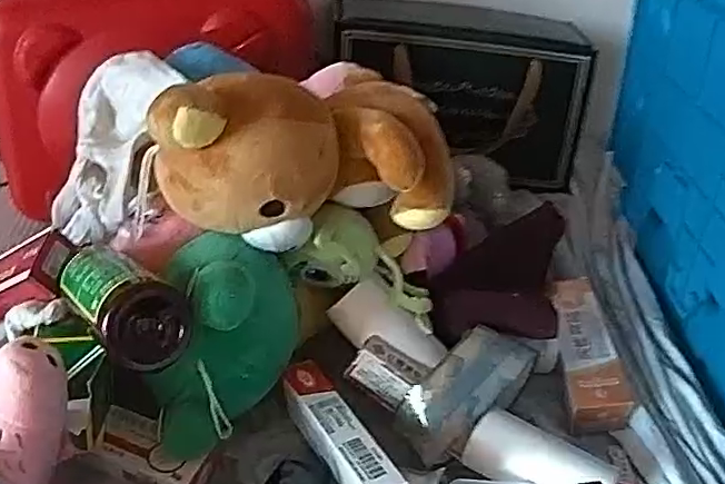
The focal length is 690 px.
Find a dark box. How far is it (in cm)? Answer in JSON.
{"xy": [507, 82], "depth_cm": 61.1}
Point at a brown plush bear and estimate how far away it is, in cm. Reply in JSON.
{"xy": [248, 147], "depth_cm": 33.6}
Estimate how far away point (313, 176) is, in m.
0.35
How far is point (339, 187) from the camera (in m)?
0.39
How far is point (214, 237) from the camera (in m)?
0.39
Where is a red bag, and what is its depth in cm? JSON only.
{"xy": [56, 27], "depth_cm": 50.0}
